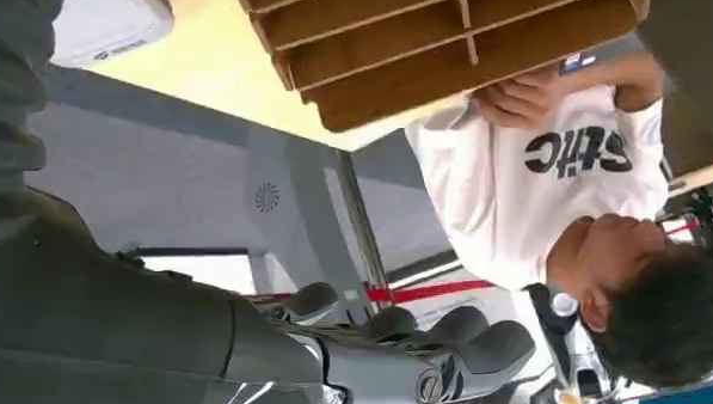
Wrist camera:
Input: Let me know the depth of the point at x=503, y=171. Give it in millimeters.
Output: about 802 millimeters
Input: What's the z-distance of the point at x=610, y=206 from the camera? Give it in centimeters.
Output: about 82 centimeters
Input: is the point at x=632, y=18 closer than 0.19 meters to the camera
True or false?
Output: false
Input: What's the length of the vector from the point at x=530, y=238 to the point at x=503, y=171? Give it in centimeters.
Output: about 12 centimeters
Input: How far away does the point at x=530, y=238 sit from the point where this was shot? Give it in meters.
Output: about 0.82 meters
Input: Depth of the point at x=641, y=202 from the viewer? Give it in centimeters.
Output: about 83 centimeters
